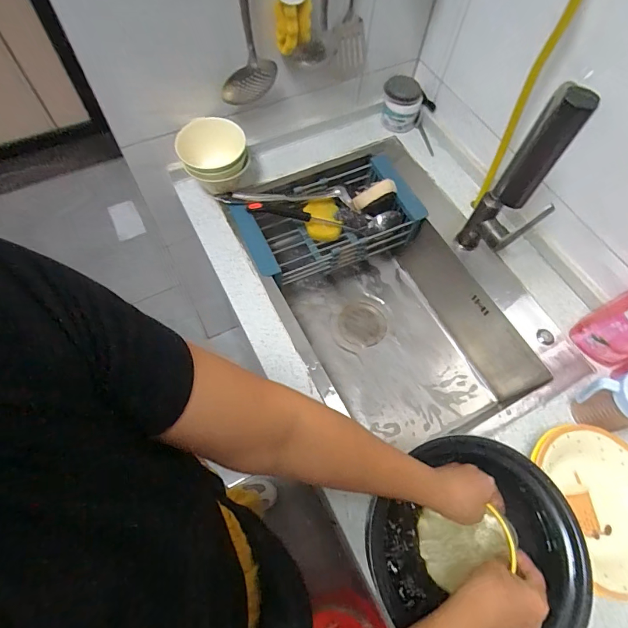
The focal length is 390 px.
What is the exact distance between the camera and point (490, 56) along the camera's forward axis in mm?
834

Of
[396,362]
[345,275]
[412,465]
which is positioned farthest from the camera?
[345,275]

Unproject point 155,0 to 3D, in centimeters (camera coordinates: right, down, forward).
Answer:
(-24.1, -47.8, 59.9)

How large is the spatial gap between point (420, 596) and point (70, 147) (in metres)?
2.10

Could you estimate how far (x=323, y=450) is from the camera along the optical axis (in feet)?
1.11

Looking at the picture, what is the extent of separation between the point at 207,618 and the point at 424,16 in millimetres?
1058

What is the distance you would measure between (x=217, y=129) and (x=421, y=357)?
62.9 cm

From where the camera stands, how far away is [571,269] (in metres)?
0.76

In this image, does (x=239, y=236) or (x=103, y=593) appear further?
(x=239, y=236)

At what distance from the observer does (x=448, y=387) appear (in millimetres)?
862

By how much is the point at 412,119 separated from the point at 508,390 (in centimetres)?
64.6

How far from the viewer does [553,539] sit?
0.43 metres

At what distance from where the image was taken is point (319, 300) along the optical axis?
93.6cm

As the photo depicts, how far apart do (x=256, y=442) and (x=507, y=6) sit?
91.3cm

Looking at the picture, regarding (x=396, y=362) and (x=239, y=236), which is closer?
(x=239, y=236)

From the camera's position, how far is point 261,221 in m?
0.84

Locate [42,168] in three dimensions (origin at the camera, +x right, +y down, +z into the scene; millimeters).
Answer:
(-1202, -643, 1738)

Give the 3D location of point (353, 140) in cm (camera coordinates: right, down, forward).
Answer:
(9.6, -41.7, 94.3)

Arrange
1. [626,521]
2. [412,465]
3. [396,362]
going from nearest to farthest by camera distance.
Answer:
[412,465]
[626,521]
[396,362]

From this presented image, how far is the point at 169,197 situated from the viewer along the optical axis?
2.848 feet

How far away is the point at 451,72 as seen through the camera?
85.2 centimetres

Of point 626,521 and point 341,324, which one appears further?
point 341,324

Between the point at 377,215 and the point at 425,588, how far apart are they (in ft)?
2.30
